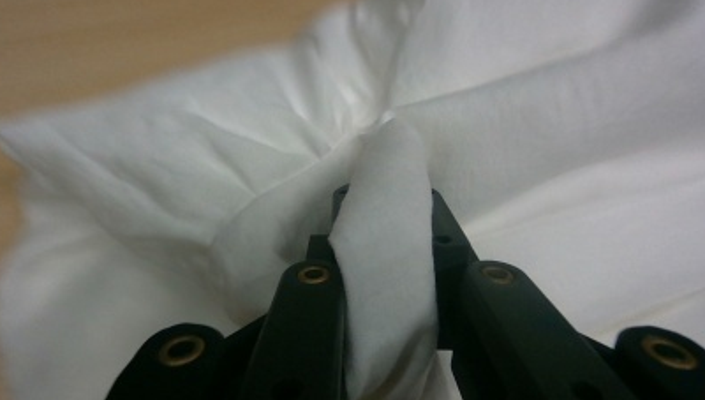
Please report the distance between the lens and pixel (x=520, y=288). 7.0cm.
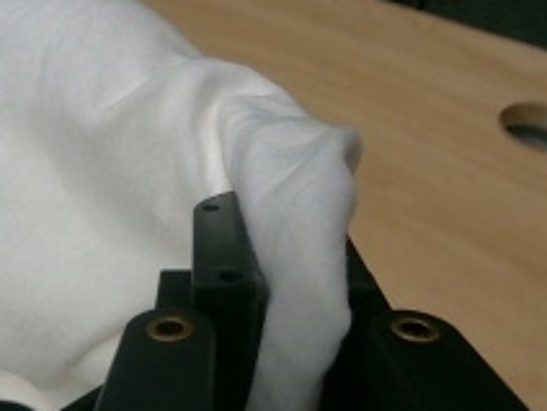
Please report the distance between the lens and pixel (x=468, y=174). 31.9cm.
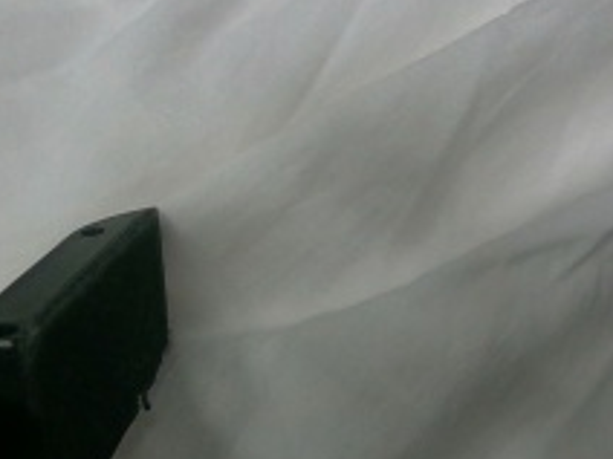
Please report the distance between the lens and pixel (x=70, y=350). 7.5cm.
